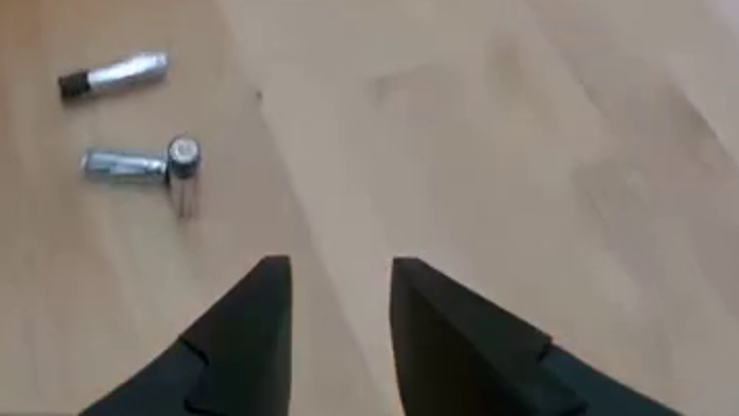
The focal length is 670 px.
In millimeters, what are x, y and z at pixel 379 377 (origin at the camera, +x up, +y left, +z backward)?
(-56, -3, -227)

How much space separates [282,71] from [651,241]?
6.24 inches

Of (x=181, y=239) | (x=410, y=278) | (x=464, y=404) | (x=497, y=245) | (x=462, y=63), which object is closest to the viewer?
(x=464, y=404)

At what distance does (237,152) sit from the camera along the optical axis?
249 mm

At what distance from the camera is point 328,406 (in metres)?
0.22

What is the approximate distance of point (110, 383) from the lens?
0.673 ft

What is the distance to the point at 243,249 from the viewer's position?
23.4cm

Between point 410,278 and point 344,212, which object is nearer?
point 410,278

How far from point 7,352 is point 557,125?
22.6 centimetres

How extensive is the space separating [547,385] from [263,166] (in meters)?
0.19

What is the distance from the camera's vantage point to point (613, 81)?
0.30m

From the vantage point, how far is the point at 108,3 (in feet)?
0.86

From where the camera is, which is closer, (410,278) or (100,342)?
(410,278)

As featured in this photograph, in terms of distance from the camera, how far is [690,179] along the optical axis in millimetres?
291

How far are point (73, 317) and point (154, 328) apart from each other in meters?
0.03

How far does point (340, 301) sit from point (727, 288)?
5.87 inches

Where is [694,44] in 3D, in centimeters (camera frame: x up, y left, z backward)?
(7.6, -14.9, -32.5)

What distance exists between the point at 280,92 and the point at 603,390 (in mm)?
214

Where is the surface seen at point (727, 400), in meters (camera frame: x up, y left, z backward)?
(-0.066, -0.123, -0.253)

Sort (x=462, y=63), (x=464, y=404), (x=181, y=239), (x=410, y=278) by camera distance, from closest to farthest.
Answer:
(x=464, y=404) → (x=410, y=278) → (x=181, y=239) → (x=462, y=63)

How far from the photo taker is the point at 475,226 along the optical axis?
0.26 metres

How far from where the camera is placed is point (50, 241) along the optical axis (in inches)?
8.59

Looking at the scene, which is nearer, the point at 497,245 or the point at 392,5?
the point at 497,245
